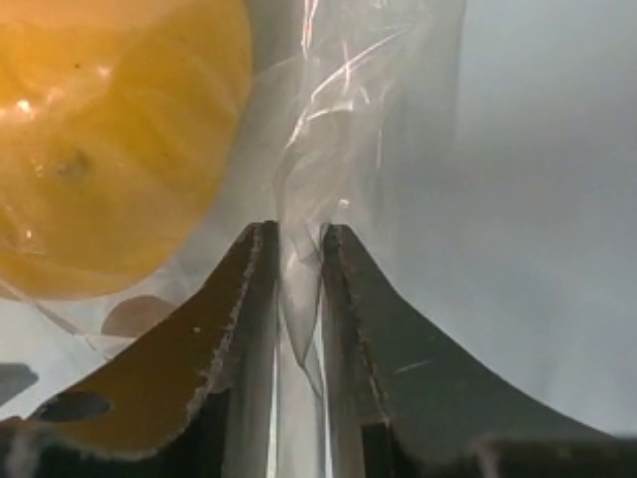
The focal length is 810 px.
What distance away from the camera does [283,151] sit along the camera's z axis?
0.552 feet

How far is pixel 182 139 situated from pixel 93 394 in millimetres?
82

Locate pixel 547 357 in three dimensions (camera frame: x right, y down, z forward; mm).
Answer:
(44, 22, 163)

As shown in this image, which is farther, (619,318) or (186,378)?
(619,318)

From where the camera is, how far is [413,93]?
0.16 metres

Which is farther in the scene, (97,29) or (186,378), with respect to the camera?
(97,29)

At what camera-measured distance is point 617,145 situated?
14.7 cm

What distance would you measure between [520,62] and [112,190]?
0.08 meters

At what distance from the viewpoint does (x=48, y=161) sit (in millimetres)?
147

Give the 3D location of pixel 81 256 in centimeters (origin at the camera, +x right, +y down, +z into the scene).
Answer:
(-4.5, 0.2, 15.6)

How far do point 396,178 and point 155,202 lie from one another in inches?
1.97

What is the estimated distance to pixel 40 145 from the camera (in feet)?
0.48

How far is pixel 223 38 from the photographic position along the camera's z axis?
15.4cm

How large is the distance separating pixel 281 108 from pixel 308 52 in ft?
0.04

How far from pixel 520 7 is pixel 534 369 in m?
0.07

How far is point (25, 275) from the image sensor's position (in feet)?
0.52

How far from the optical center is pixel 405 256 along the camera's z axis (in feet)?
0.58

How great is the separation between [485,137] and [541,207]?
1.7 cm

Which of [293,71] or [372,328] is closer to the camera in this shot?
[372,328]

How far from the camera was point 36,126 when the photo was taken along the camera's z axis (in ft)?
0.48

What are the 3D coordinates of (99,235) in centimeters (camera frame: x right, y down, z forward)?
(-4.1, -0.2, 15.4)
